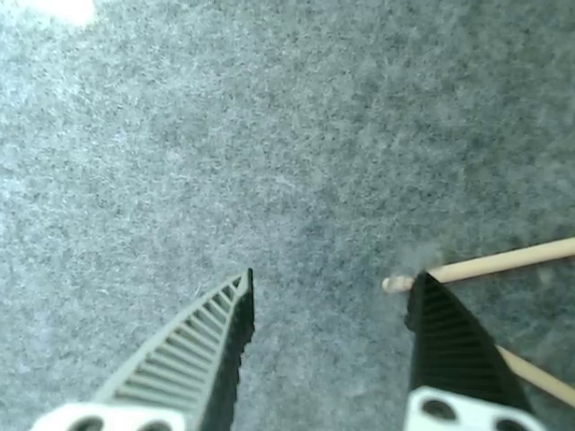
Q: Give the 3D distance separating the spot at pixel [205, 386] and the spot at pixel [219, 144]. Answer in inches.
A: Just about 3.7 inches.
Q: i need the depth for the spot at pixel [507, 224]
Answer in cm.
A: Its depth is about 14.5 centimetres.
